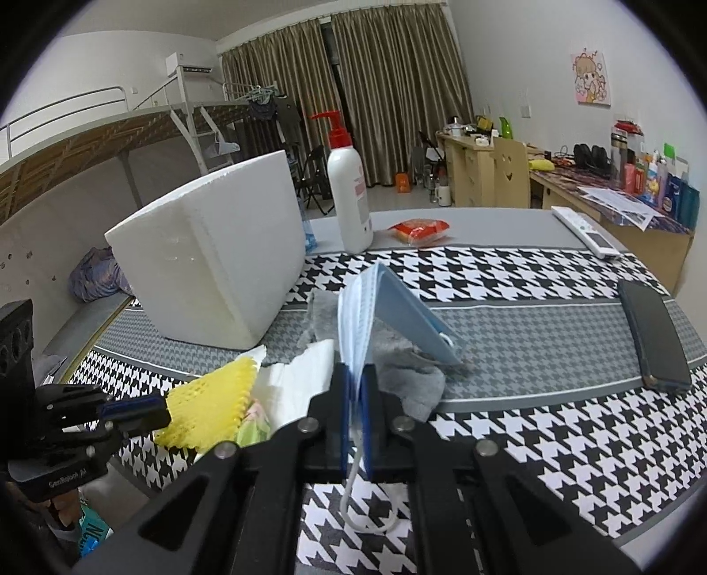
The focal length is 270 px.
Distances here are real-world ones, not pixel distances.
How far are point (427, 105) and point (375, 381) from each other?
3869 mm

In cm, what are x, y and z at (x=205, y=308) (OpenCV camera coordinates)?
(-13.8, 0.7, 22.5)

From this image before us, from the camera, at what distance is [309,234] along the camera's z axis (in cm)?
40.8

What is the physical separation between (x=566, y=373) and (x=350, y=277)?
0.846 feet

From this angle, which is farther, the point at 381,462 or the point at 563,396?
the point at 563,396

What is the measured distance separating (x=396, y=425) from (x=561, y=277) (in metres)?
0.303

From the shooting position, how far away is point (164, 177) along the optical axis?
218.9 cm

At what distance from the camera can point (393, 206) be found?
2.760m

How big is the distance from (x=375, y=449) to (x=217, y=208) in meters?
0.205

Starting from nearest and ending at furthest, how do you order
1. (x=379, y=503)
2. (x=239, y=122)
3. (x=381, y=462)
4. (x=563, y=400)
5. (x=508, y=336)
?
1. (x=381, y=462)
2. (x=379, y=503)
3. (x=563, y=400)
4. (x=508, y=336)
5. (x=239, y=122)

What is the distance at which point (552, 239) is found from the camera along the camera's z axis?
331 mm

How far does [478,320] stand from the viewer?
0.233m

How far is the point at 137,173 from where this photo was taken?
1822mm

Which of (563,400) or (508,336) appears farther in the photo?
(508,336)

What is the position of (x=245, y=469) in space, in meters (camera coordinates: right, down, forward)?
(-0.030, 0.047, 0.061)

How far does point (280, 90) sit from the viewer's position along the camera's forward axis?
9.355ft

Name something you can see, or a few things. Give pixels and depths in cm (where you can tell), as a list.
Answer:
- remote (583, 230)
- net (212, 398)
- grey cloth (411, 376): 18.0 cm
- blue face mask (380, 310)
- red snack packet (420, 230): 35.4 cm
- dark phone (654, 336)

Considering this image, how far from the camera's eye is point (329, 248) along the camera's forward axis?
409mm
